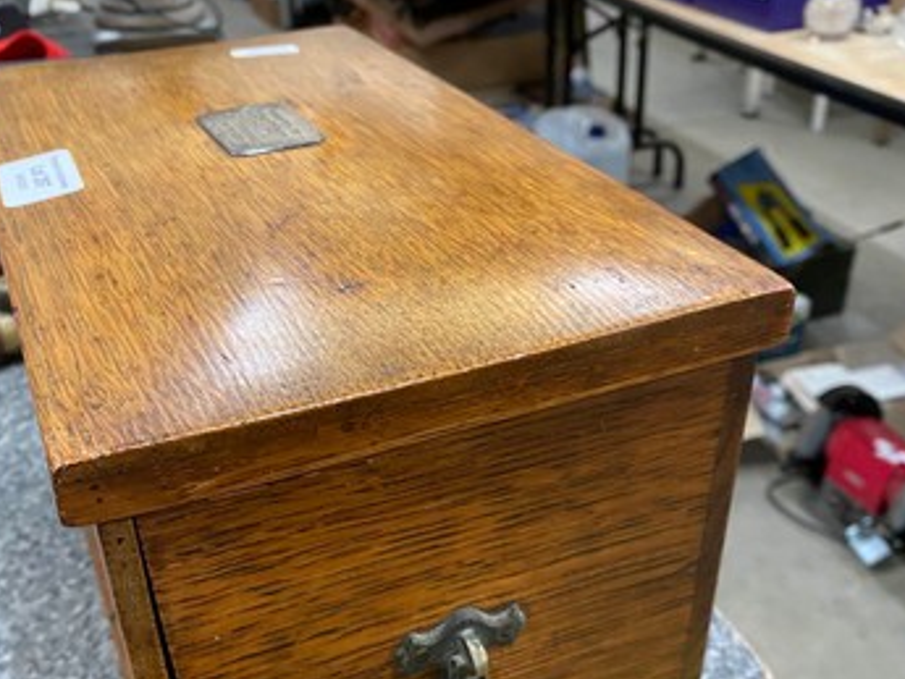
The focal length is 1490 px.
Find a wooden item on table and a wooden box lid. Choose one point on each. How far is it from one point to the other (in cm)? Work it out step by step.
Wooden item on table: at (379, 483), depth ≈ 50.7 cm
Wooden box lid: at (318, 271), depth ≈ 53.9 cm
Difference in the image plane ≈ 8.1 cm
Depth difference = 53.9 − 50.7 = 3.2 cm
Total distance = √(difference in the image plane² + depth difference²) = √(8.1² + 3.2²) = 8.7 cm
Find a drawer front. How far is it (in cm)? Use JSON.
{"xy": [397, 572], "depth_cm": 52.2}
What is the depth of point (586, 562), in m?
0.555
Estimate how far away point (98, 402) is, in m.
0.485
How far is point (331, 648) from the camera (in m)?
0.524
